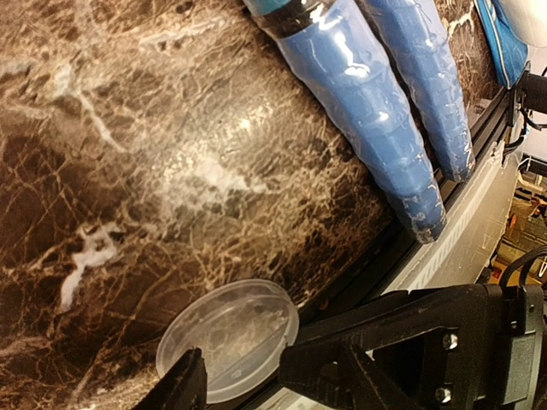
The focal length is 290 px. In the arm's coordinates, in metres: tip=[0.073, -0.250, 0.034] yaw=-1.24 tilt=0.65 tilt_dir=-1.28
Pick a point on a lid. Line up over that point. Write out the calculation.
Lid: at (242, 325)
Where the gripper would land: (235, 321)
Error right in the picture: about 0.003 m
Error up in the picture: about -0.004 m
Picture right, in the arm's axes = (cos(yaw), sin(yaw)) = (cos(-1.24), sin(-1.24)) = (0.325, -0.946)
Picture up, in the arm's axes = (-sin(yaw), cos(yaw)) = (0.946, 0.325)
Move = error right * picture right + error up * picture up = 0.003 * (0.325, -0.946) + (-0.004) * (0.946, 0.325) = (-0.003, -0.004) m
Goal = tip + move = (0.073, -0.250) + (-0.003, -0.004) = (0.070, -0.254) m
Length of the move = sqrt((-0.003)^2 + (-0.004)^2) = 0.005 m
Lined up to begin with (within 0.02 m)? 0.005 < 0.02, so yes
